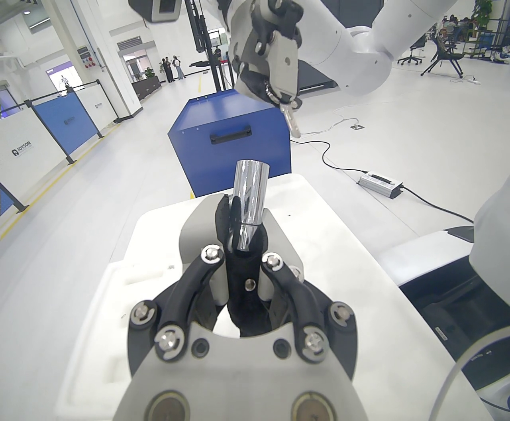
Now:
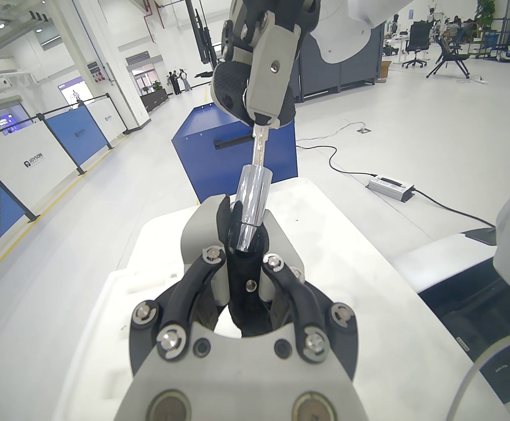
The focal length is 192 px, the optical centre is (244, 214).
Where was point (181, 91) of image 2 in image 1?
[174, 79]
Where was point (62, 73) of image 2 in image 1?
[51, 57]
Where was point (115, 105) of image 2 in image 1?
[106, 92]
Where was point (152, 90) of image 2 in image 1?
[144, 77]
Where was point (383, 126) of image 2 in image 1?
[376, 123]
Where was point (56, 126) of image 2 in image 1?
[44, 113]
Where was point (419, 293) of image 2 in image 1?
[400, 286]
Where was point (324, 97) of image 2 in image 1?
[319, 91]
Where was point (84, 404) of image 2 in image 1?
[87, 389]
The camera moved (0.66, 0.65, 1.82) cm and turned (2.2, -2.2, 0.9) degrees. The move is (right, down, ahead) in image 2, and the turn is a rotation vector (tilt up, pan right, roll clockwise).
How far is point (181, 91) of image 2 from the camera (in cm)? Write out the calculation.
Same point in image 1: (174, 79)
Lens distortion: small
Corrected for the turn = (174, 79) rotated by (-2.2, 2.2, -0.9) degrees = (182, 92)
Disparity in x = 182 - 181 = 1 px, too small to triangulate
Depth: about 649.5 cm
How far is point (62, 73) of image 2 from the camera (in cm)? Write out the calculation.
Same point in image 1: (51, 57)
Lens distortion: too large to triangulate
Depth: about 437.6 cm
